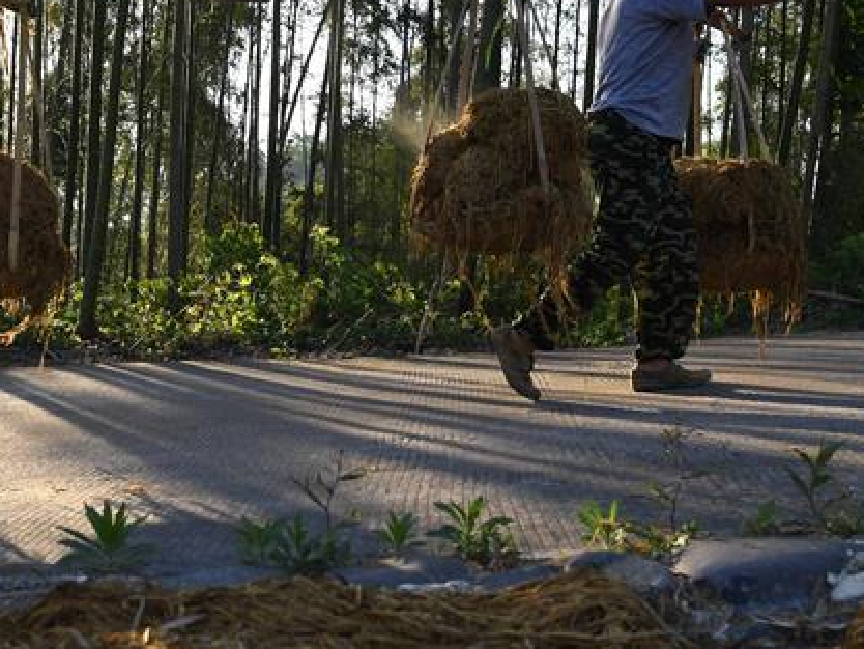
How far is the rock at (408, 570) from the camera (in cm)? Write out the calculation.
Opposite edges: (341, 572), (476, 571)
Real span ≈ 27.4 cm
Span in pixels = √((476 - 341)² + (572 - 571)²) = 135 px
Focal length ≈ 1510 px
Distance = focal length × real span / span in pixels = 1510 × 27.4 / 135 = 306.5 cm
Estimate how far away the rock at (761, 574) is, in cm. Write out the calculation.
Opposite edges: (672, 567), (845, 567)
Real span ≈ 32.8 cm
Span in pixels = 845 - 672 = 173 px
Distance = focal length × real span / span in pixels = 1510 × 32.8 / 173 = 286.3 cm
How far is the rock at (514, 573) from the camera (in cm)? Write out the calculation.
Opposite edges: (480, 587), (558, 566)
Real span ≈ 15.7 cm
Span in pixels = √((558 - 480)² + (587 - 566)²) = 81 px
Distance = focal length × real span / span in pixels = 1510 × 15.7 / 81 = 292.7 cm
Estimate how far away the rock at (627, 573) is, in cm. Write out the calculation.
Opposite edges: (575, 556), (676, 585)
Real span ≈ 20.0 cm
Span in pixels = √((676 - 575)² + (585 - 556)²) = 105 px
Distance = focal length × real span / span in pixels = 1510 × 20.0 / 105 = 287.6 cm
